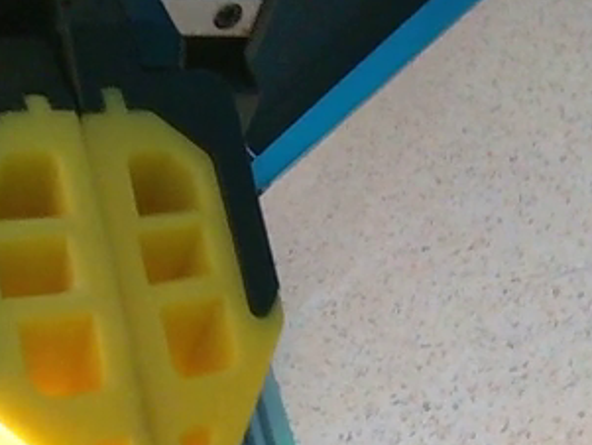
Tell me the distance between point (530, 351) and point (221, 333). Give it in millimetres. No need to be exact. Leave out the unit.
345
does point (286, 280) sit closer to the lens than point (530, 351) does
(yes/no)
No
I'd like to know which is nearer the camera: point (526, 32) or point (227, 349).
point (227, 349)
